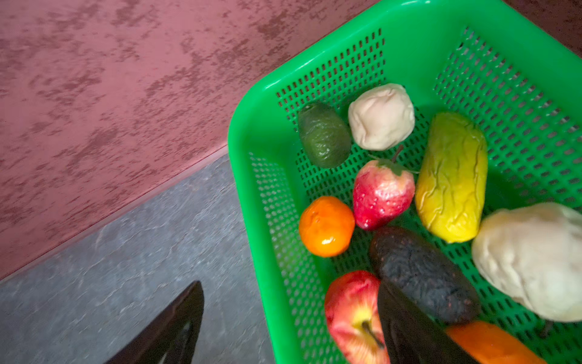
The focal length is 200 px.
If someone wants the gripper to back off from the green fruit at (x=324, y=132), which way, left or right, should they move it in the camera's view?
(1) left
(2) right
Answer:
1
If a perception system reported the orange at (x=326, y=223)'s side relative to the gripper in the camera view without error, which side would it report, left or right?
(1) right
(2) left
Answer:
1
